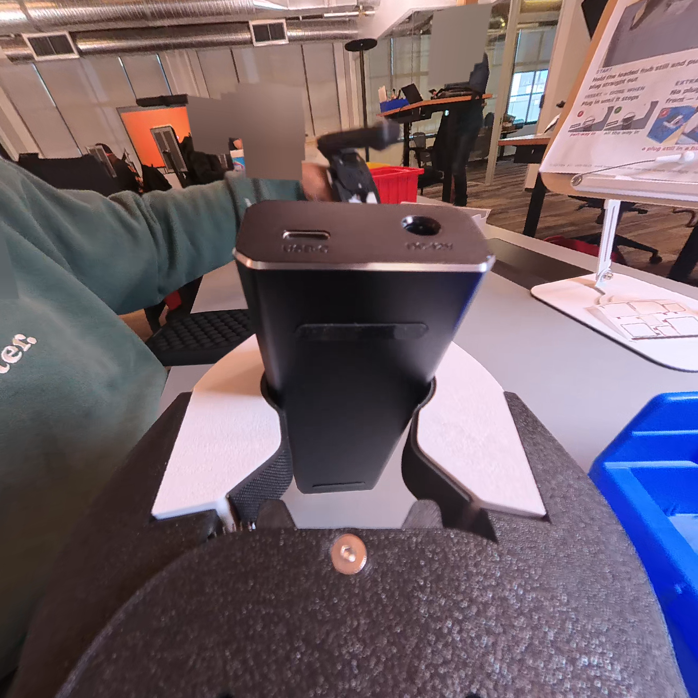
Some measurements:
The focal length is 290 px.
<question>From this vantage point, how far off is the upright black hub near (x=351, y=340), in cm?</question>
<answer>7.2 cm, roughly.</answer>
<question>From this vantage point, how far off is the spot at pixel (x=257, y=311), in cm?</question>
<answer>6.4 cm, roughly.</answer>
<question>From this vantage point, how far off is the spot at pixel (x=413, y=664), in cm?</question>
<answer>3.9 cm, roughly.</answer>
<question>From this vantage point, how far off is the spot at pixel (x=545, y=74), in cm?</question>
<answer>483.2 cm, roughly.</answer>
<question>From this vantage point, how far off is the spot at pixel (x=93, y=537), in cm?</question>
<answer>5.5 cm, roughly.</answer>
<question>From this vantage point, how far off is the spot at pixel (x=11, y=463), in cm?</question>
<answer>18.5 cm, roughly.</answer>
